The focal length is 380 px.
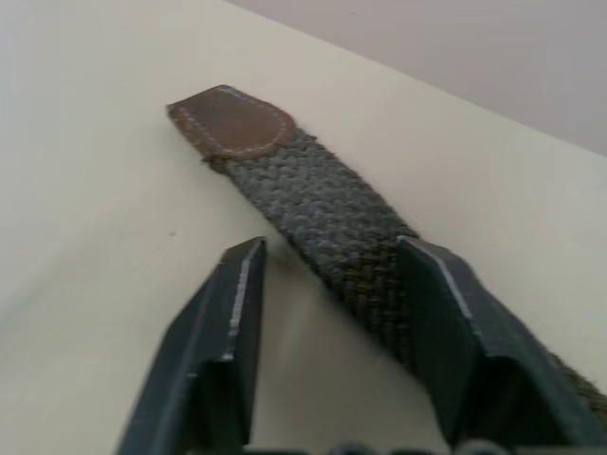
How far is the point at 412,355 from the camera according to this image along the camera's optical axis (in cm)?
8.5

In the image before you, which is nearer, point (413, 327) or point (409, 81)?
point (413, 327)

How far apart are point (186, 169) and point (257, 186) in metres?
0.026

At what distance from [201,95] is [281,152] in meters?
0.037

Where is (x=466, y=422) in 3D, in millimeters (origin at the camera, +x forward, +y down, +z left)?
(66, 34, -29)

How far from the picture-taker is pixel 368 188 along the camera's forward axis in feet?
0.346

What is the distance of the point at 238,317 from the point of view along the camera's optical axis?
64 millimetres

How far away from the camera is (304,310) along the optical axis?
0.096m

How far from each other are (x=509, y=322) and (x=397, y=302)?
0.085 ft

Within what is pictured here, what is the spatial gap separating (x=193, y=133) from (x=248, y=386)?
0.253 feet

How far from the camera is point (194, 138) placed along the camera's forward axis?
112 millimetres

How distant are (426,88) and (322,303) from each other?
103mm

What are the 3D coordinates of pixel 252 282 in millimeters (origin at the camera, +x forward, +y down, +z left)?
(75, 11, 10)

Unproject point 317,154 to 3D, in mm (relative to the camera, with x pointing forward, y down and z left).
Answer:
(113, -22, -4)

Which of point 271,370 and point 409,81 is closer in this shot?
point 271,370

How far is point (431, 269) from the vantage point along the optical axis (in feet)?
0.244

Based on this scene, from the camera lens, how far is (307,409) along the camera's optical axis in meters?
0.083

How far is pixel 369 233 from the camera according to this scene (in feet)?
0.307

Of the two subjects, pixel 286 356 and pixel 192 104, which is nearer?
pixel 286 356

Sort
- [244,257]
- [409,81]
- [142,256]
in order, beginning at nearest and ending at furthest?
[244,257]
[142,256]
[409,81]

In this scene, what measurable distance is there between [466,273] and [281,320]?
0.045 m

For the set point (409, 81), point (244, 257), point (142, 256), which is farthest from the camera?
point (409, 81)

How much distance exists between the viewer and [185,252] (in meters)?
0.100
